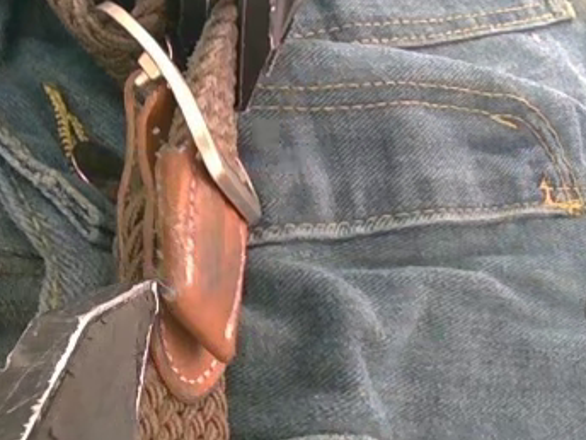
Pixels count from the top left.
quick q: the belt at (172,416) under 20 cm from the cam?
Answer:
Yep
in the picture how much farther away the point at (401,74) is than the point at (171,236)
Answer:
About 8.2 cm
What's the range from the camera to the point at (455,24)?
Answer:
About 22.3 cm
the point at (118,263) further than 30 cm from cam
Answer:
Nope
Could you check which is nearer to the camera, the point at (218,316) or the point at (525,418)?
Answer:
The point at (218,316)
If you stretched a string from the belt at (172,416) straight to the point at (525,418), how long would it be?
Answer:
About 10.2 cm
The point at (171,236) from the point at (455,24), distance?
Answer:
About 14.9 cm
